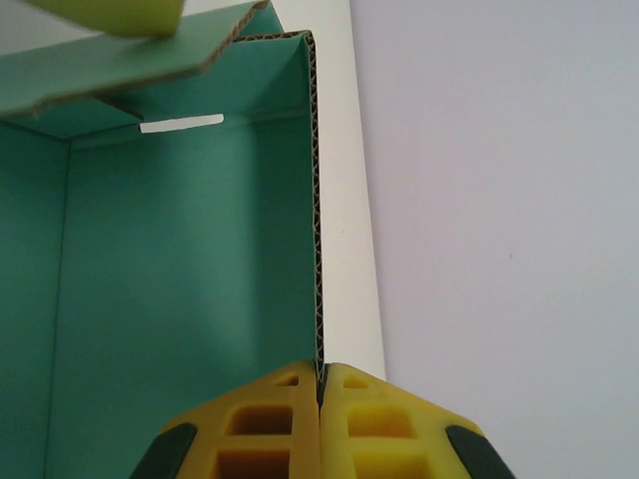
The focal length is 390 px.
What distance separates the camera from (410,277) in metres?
0.532

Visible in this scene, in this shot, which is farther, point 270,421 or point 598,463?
point 598,463

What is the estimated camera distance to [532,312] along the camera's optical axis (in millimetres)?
461

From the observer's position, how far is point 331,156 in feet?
1.372

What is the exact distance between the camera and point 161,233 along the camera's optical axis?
0.143 m

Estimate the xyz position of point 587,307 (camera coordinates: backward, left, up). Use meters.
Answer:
(-0.434, -0.299, -0.078)

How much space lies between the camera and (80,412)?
0.464 ft

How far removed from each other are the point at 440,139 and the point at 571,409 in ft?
1.177

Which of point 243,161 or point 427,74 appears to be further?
point 427,74

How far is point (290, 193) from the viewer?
0.448 ft

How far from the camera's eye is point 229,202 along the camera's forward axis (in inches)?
5.50

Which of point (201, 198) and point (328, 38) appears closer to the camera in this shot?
point (201, 198)

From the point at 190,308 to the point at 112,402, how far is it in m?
0.045

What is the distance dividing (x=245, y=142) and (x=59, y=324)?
0.098 metres

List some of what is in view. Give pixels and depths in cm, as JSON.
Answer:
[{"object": "paper box", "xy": [181, 280], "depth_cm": 14.0}]

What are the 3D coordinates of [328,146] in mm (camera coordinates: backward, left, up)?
(-413, -8, 98)

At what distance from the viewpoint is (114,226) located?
14.6 centimetres

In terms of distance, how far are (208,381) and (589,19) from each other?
0.501 meters
